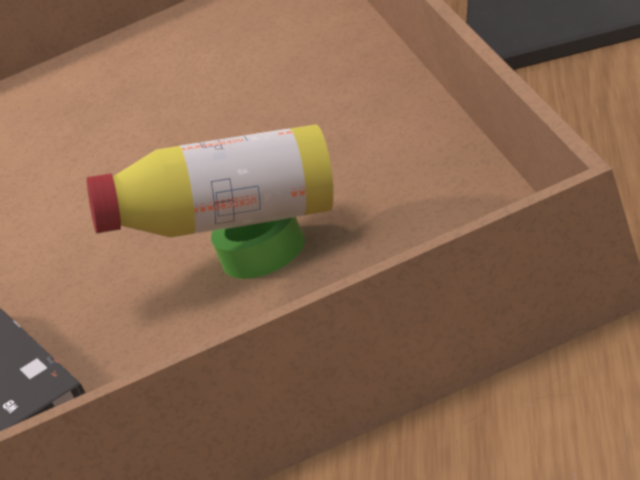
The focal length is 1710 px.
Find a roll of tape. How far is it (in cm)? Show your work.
Location: (258, 247)
Edges: (218, 256), (304, 242)
Size in the image = sqrt((304 - 218)^2 + (256 - 242)^2) = 87 px
Real size: about 4.8 cm
Depth = focal length * real size / size in the image = 1710 * 4.8 / 87 = 94.3 cm
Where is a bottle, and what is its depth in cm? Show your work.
Location: (217, 184)
Edges: (90, 205), (330, 165)
Size in the image = sqrt((330 - 90)^2 + (205 - 165)^2) = 243 px
Real size: about 12.6 cm
Depth = focal length * real size / size in the image = 1710 * 12.6 / 243 = 88.7 cm
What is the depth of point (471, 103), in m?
0.962
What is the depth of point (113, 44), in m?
1.265
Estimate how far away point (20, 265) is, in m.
1.020
